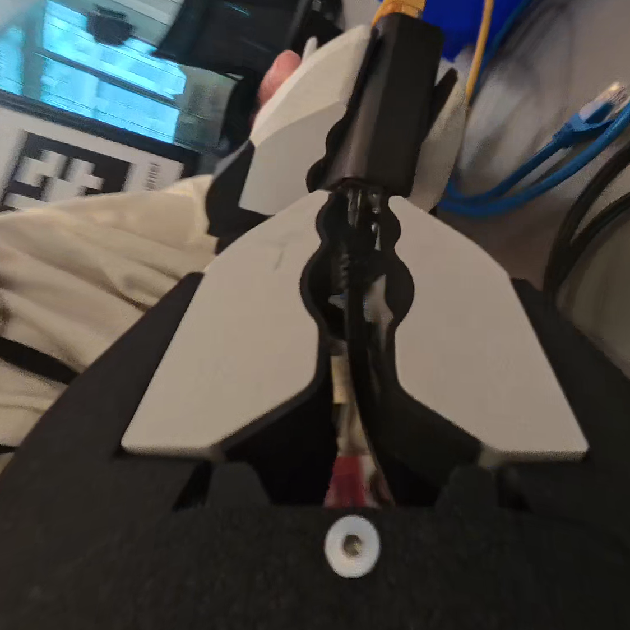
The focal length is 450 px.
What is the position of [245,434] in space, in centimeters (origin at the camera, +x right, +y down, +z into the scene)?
(-0.9, 1.6, 7.0)

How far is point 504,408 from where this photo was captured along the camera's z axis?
6.9 centimetres

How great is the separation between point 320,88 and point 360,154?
26mm

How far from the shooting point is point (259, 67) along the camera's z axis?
1177 mm

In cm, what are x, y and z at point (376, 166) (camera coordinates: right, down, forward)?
(1.8, -4.3, 12.3)

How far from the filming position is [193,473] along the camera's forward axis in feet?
0.220

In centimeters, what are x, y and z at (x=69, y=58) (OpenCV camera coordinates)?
(-241.8, -257.8, 435.3)

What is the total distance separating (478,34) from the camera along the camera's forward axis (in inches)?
10.00

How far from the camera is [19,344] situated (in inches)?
16.60

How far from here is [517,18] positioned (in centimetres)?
25.3

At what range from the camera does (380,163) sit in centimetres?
12.3

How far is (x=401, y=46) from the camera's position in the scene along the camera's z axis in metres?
0.119

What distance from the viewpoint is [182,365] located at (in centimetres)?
8.0
